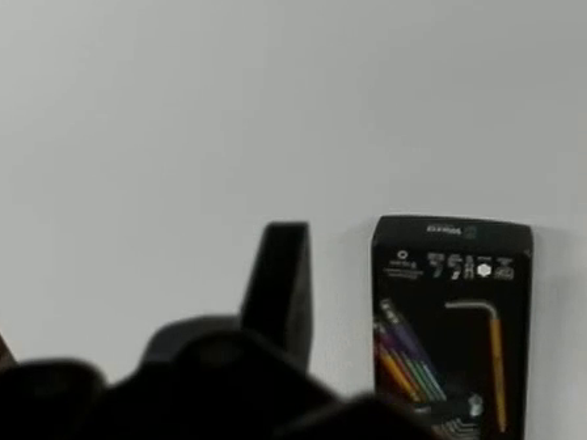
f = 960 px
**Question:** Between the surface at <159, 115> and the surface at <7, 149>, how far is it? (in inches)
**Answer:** About 4.4in

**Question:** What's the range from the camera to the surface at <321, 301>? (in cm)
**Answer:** About 64.7cm

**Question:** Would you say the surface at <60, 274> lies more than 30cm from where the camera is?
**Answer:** Yes

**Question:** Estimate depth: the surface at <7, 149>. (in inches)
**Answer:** About 25.5in

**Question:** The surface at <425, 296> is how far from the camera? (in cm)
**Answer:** About 58.7cm

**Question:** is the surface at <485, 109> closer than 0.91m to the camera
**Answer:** Yes

